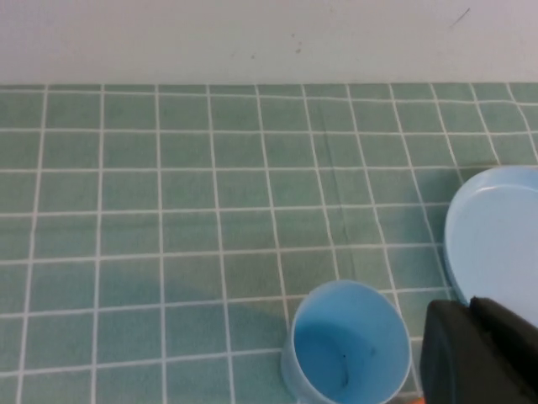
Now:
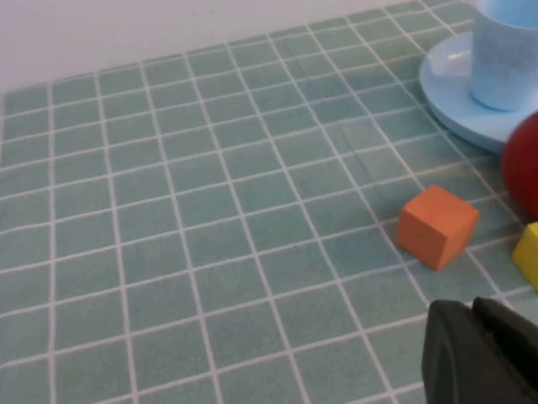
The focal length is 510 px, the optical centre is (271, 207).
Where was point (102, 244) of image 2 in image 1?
[84, 354]
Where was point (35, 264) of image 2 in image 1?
[10, 365]
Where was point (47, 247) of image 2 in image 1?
[24, 345]
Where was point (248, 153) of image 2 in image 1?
[253, 262]
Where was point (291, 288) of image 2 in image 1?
out of view
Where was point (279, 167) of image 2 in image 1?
[281, 291]
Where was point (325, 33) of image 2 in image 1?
[364, 104]
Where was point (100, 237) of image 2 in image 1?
[82, 344]
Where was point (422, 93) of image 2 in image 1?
[442, 226]
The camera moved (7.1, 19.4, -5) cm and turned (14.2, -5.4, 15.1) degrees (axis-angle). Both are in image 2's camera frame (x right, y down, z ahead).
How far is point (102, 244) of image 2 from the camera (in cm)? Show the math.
Same point in image 1: (84, 354)
Lens distortion: small
Corrected for the turn = (84, 354) rotated by (-14.2, 5.4, -15.1) degrees = (183, 541)
Parallax in y = 541 - 244 = 297 px
Pixels from centre = 541 - 207 = 334 px
Depth = (focal length * move down - pixels from centre * move ahead) / parallax = (510 * 19.4 - 334 * (-5)) / 297 = (9894 - (-1670)) / 297 = 11564 / 297 = 38.9 cm
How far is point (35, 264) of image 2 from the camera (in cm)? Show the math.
Same point in image 1: (10, 365)
Lens distortion: small
Corrected for the turn = (10, 365) rotated by (-14.2, 5.4, -15.1) degrees = (109, 573)
Parallax in y = 573 - 264 = 309 px
Pixels from centre = 573 - 207 = 366 px
Depth = (focal length * move down - pixels from centre * move ahead) / parallax = (510 * 19.4 - 366 * (-5)) / 309 = (9894 - (-1830)) / 309 = 11724 / 309 = 37.9 cm
